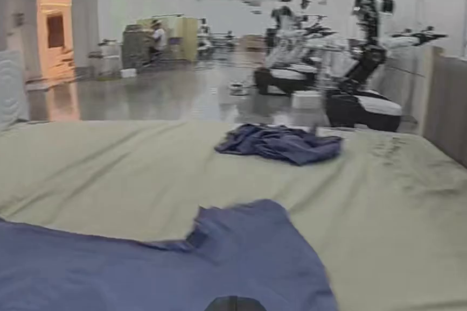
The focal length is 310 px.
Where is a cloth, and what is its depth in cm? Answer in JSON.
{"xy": [297, 147], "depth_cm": 84.9}
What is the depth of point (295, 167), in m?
0.80
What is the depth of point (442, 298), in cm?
37.0
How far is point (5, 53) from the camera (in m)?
2.33
